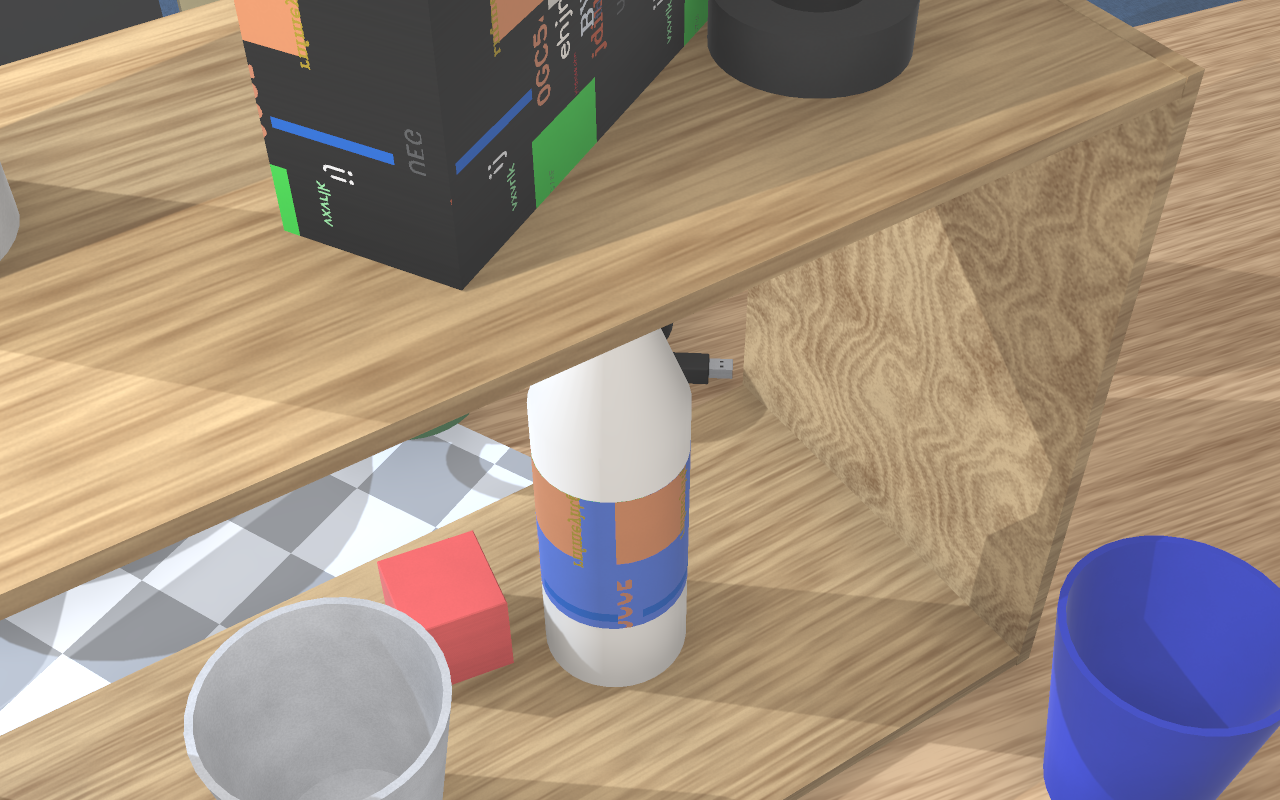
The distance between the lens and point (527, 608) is 64.5 centimeters.
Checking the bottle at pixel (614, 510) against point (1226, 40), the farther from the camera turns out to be point (1226, 40).
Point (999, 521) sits 59.9 centimeters from the camera.
